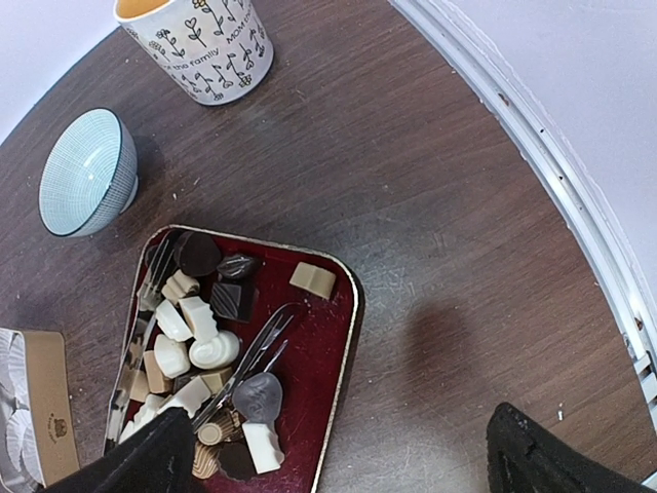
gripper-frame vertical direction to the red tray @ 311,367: down
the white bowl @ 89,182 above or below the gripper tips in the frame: above
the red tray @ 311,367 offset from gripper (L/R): 0.016m to the left
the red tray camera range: 0.215m
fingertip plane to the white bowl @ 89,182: 0.203m
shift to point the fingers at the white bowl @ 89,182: 0.228m to the left / 0.033m up
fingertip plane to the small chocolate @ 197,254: 0.141m
